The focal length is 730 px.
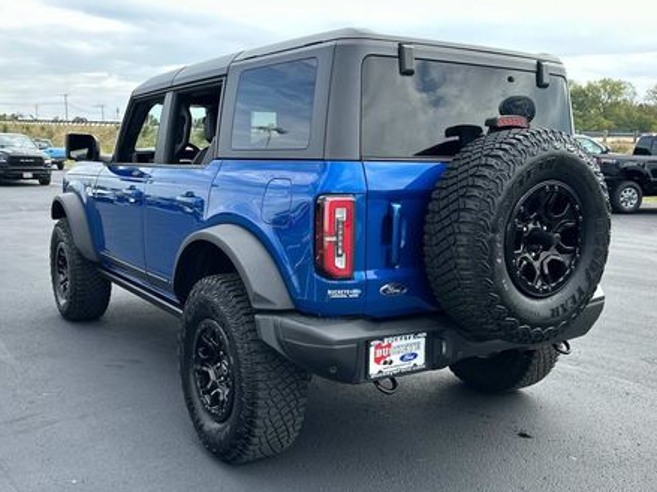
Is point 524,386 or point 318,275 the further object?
point 524,386

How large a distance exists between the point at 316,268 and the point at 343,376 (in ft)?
1.53

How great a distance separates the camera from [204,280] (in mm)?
3670

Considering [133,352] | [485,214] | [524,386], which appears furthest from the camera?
[133,352]

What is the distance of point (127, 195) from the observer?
4.95 m

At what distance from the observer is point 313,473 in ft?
11.5

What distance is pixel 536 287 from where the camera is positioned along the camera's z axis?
3176mm

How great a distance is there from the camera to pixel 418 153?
334 centimetres

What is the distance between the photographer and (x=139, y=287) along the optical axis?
16.4 ft

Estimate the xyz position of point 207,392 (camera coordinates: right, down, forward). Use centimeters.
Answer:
(-62, 75, 373)

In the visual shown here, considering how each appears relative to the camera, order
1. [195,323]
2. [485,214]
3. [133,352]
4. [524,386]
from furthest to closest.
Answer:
[133,352] > [524,386] > [195,323] > [485,214]

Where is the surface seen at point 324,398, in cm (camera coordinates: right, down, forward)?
(-3, 94, 449)

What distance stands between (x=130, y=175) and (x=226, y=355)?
1956 mm

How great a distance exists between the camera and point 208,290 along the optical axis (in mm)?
3557

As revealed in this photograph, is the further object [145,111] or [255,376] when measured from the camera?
[145,111]

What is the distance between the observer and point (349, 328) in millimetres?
3083

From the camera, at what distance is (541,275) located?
3197mm

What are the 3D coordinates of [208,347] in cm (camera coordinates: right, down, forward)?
(-61, 52, 373)

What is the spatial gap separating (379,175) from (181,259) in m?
1.42

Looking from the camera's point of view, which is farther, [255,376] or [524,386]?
[524,386]

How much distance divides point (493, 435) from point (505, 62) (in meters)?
1.99

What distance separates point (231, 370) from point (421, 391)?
5.38ft

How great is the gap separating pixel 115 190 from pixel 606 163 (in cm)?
1483
